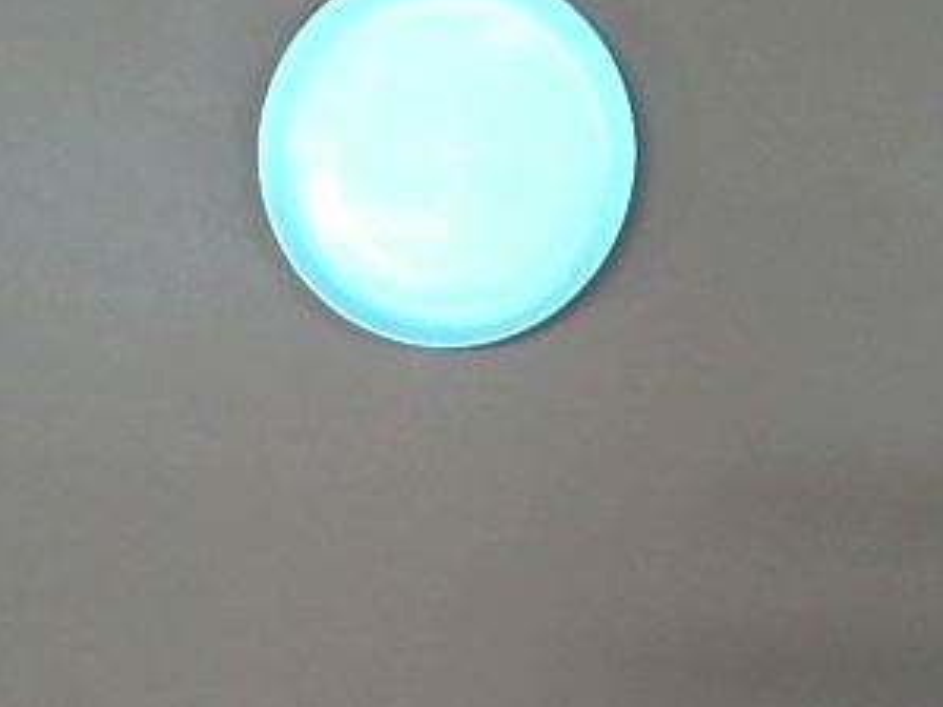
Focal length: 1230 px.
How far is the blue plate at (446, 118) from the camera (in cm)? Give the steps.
True size: about 18.5 cm
Edges: (260, 153), (635, 153)
Size in the image = 635 - 260 = 375 px
Distance from the camera = focal length * true size / size in the image = 1230 * 18.5 / 375 = 60.7 cm
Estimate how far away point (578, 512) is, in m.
0.64
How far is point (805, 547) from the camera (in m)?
0.64
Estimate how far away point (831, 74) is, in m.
0.60
